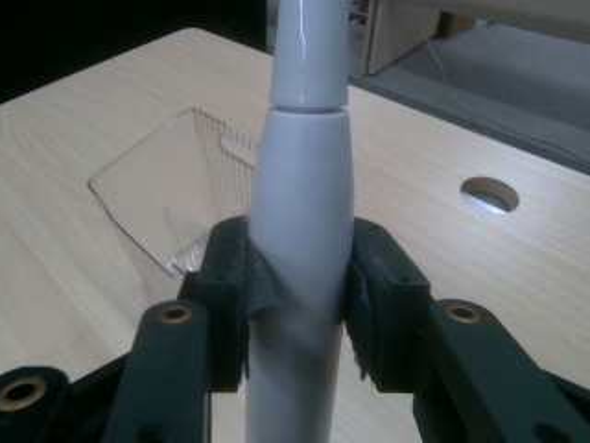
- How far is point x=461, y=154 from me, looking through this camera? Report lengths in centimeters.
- 42.9 cm
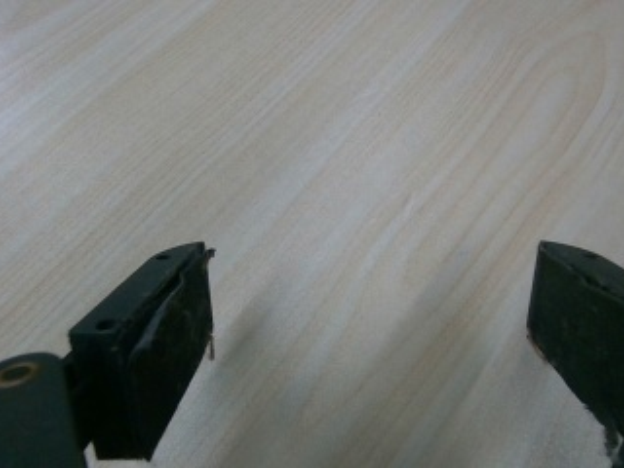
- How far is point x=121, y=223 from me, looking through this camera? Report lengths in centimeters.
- 13.6 cm
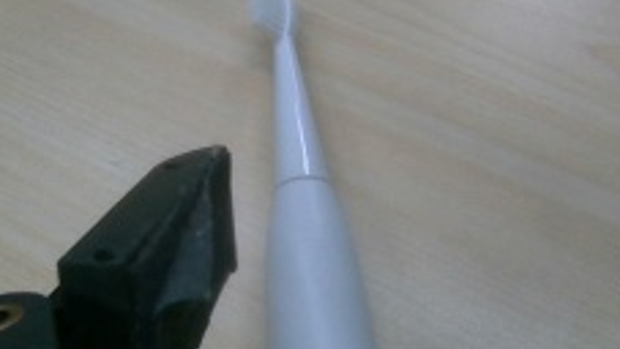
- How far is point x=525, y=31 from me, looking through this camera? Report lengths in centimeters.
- 20.2 cm
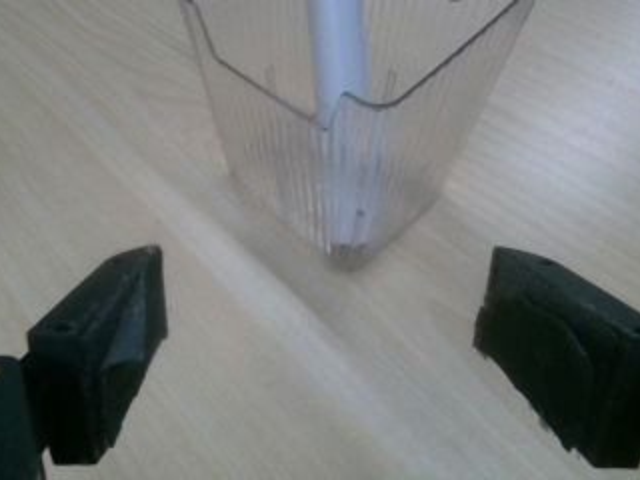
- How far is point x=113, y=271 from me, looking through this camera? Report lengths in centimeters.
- 8.0 cm
